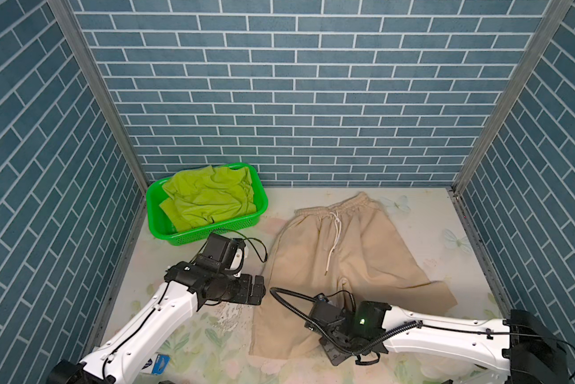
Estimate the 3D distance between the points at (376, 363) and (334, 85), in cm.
75.5
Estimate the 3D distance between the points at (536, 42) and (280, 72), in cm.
68.2
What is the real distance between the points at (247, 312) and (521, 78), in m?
1.026
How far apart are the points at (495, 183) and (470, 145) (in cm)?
16.4
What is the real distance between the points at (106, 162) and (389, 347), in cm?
97.1
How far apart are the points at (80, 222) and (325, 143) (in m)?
0.778
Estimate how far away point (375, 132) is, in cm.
109.7
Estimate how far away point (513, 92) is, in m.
0.965
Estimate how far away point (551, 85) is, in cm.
84.2
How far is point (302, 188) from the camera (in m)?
1.269
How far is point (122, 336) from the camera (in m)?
0.462
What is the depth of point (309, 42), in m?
0.878
